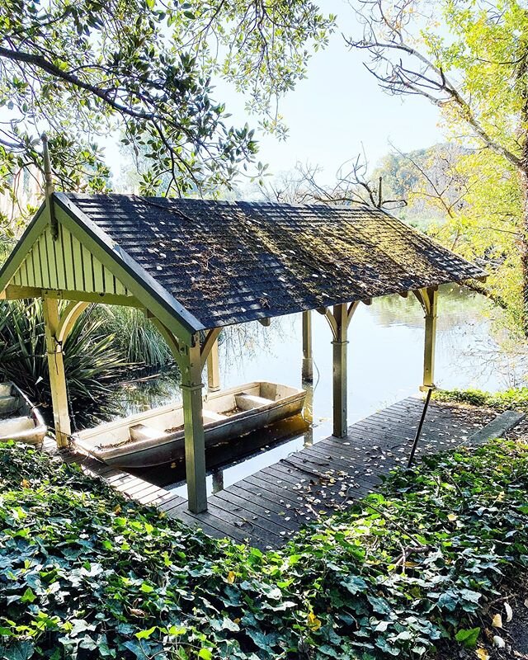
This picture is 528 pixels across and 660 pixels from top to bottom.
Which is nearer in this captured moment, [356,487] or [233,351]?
[356,487]

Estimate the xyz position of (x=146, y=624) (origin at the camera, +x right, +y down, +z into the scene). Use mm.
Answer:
(-535, 1343, 2180)

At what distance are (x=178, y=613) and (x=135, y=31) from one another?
242 inches

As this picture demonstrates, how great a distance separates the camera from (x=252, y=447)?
865cm

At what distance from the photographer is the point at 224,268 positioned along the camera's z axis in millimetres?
5273

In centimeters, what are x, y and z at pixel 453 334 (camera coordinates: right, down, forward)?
(692, 17, 1750)

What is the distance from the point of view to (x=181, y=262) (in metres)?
4.96

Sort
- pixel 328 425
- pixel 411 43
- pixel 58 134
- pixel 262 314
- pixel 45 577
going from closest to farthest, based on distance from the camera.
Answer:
pixel 45 577 < pixel 262 314 < pixel 58 134 < pixel 328 425 < pixel 411 43

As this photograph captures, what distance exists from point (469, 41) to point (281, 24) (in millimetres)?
5649

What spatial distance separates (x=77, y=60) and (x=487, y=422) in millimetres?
7962

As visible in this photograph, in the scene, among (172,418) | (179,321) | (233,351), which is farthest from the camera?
(233,351)

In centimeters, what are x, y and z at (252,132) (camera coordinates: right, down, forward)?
(-14, -254, 615)

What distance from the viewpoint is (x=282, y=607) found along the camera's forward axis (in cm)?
255

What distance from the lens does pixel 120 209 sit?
210 inches

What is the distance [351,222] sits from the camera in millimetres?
8547

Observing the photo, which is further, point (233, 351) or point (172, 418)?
point (233, 351)

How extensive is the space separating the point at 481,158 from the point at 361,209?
4.42 meters

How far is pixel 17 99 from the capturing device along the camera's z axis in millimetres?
6297

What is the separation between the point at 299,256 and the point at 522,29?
24.8 ft

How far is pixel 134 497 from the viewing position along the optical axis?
540cm

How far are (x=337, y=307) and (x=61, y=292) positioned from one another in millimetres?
3608

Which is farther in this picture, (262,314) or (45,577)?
(262,314)

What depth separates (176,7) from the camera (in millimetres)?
5570
